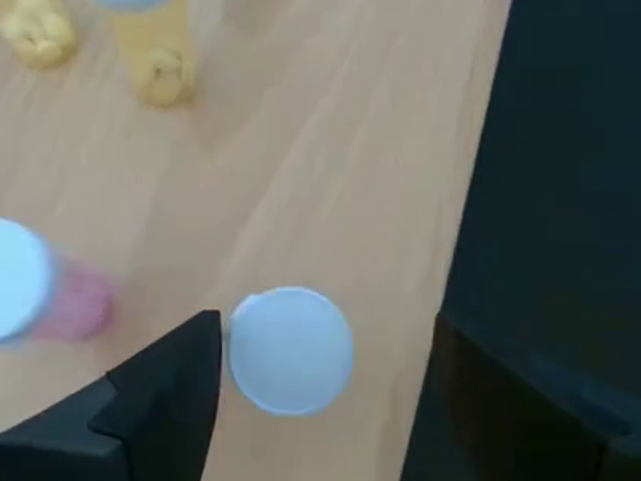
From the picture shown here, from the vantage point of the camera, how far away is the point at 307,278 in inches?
6.79

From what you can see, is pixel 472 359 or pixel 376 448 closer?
pixel 472 359

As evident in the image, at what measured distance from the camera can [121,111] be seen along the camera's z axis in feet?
0.575

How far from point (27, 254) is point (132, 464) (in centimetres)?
6.4

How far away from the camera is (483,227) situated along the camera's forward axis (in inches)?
7.45

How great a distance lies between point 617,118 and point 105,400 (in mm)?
216

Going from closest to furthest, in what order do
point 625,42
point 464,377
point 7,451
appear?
point 7,451 → point 464,377 → point 625,42

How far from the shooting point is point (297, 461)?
0.158m

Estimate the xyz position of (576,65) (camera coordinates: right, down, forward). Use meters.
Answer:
(0.101, -0.069, 0.212)

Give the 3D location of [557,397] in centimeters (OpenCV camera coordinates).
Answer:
(3.1, 2.1, 7.0)

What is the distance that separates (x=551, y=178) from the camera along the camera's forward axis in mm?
200

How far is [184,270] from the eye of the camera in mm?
166

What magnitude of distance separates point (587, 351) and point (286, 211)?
11.6 centimetres

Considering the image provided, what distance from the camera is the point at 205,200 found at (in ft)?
0.568

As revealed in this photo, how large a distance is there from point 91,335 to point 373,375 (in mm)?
90

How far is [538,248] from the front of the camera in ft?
0.634

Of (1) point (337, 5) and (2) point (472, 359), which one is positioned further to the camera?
(1) point (337, 5)

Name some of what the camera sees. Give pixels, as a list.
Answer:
- white-capped bottle (289, 348)
